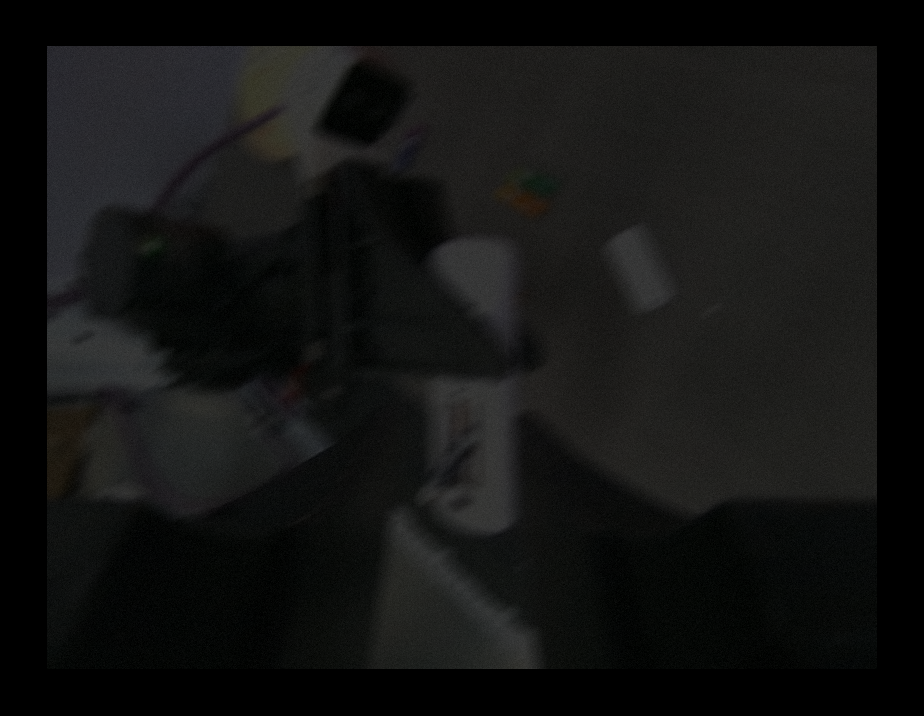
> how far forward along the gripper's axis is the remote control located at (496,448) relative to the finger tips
approximately 3.7 cm
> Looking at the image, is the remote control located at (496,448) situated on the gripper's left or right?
right
